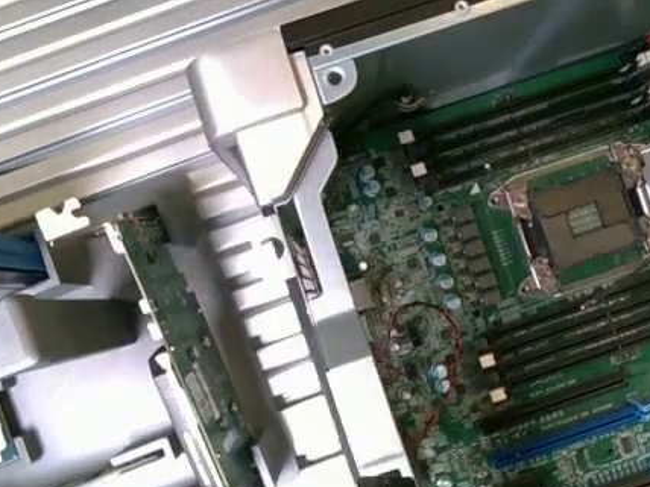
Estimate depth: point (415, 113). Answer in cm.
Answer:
35.7 centimeters
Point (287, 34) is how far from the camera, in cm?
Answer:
21.3 centimeters
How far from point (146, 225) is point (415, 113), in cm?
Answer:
16.7 centimeters
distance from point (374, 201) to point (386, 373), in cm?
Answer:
10.3 centimeters
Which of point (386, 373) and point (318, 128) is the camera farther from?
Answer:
point (386, 373)
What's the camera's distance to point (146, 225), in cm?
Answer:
31.7 centimeters
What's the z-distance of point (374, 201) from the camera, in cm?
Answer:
35.8 centimeters
